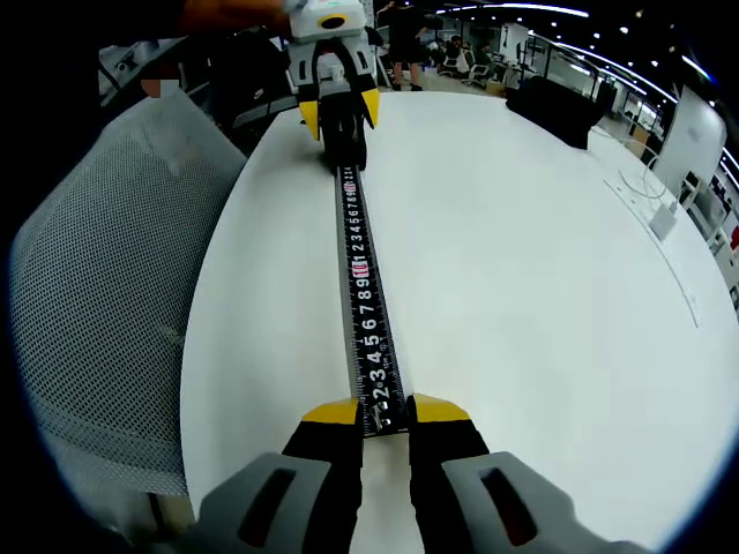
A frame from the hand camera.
In reality, the black tape measure is 2 centimetres wide.
The camera is separated from the black tape measure by 12 centimetres.
